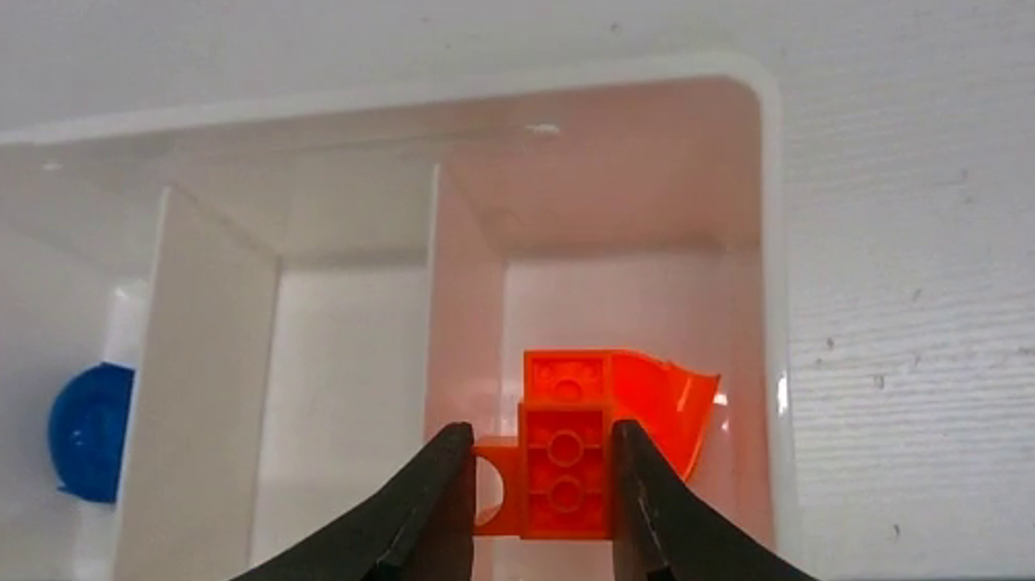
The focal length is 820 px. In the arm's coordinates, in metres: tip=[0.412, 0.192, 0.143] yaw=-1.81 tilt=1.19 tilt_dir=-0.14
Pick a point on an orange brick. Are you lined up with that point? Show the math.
Orange brick: pixel (566, 474)
Going straight down, the gripper lands at: (544, 440)
Gap right in the picture: about 0.005 m
Gap up in the picture: about -0.008 m
Picture right, in the arm's axes = (cos(yaw), sin(yaw)) = (cos(-1.81), sin(-1.81)) = (-0.237, -0.972)
Picture up, in the arm's axes = (-sin(yaw), cos(yaw)) = (0.972, -0.237)
Move = gap right * picture right + gap up * picture up = 0.005 * (-0.237, -0.972) + (-0.008) * (0.972, -0.237) = (-0.009, -0.003) m
Goal = tip + move = (0.412, 0.192) + (-0.009, -0.003) = (0.403, 0.189) m
Distance to move = sqrt((-0.009)^2 + (-0.003)^2) = 0.009 m
Lined up (within 0.02 m)? 0.009 < 0.02, so yes
